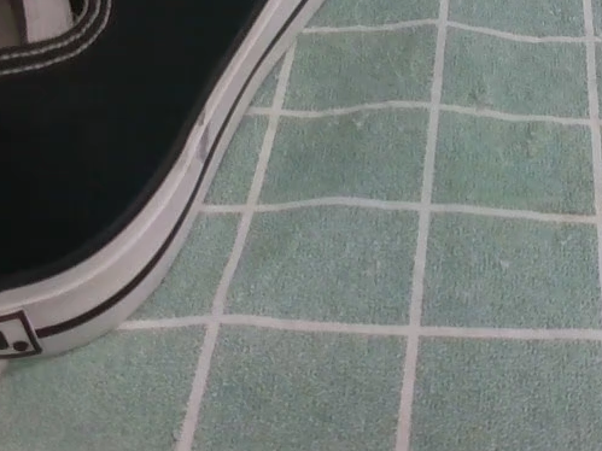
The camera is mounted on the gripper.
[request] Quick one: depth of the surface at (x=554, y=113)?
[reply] It's roughly 334 millimetres from the lens.
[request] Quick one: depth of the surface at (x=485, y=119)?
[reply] It's roughly 336 millimetres from the lens.
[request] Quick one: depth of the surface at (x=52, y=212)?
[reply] It's roughly 278 millimetres from the lens.
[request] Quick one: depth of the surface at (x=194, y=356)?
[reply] It's roughly 292 millimetres from the lens.
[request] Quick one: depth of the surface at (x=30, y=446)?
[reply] It's roughly 282 millimetres from the lens.
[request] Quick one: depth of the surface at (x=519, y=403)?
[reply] It's roughly 267 millimetres from the lens.
